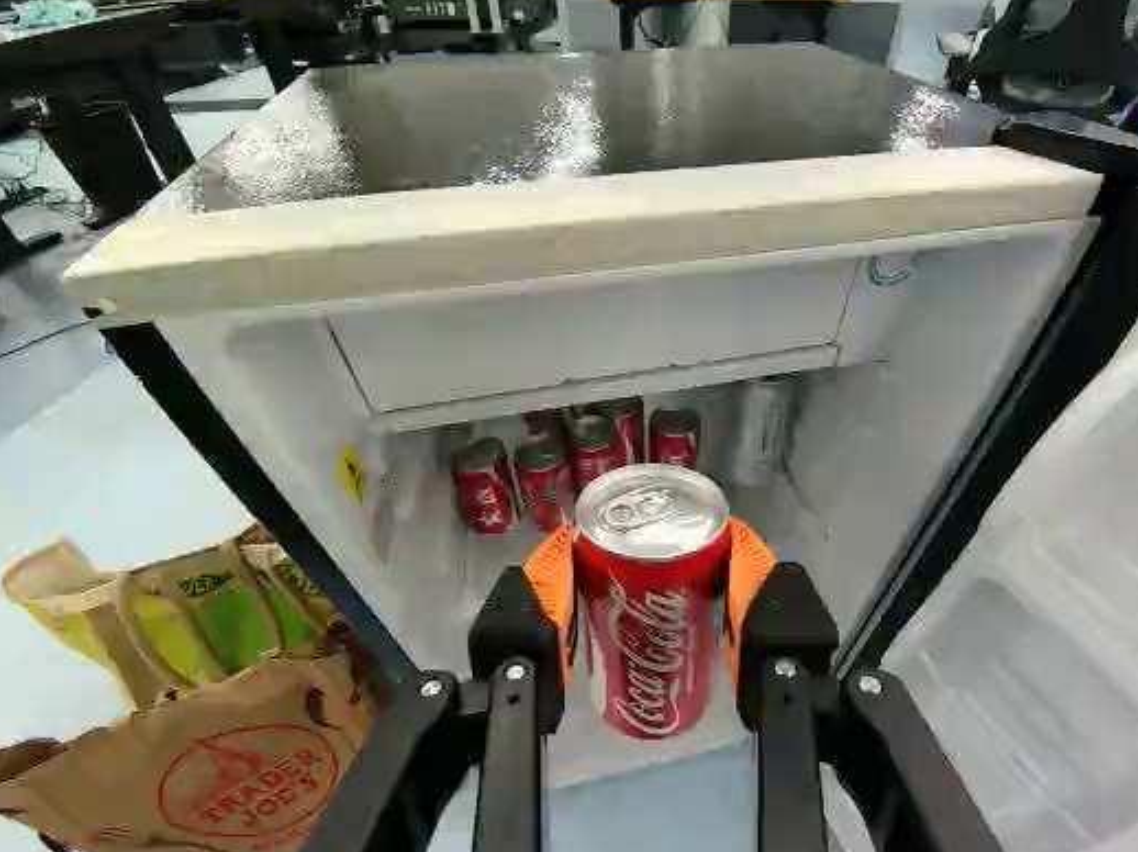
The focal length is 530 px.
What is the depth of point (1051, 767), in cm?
30.9
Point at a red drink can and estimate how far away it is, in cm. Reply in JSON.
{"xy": [633, 424], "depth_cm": 55.6}
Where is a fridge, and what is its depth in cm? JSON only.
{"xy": [1049, 486], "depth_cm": 25.4}
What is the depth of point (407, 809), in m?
0.106
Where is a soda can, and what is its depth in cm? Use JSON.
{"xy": [482, 479], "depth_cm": 52.0}
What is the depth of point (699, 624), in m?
0.189
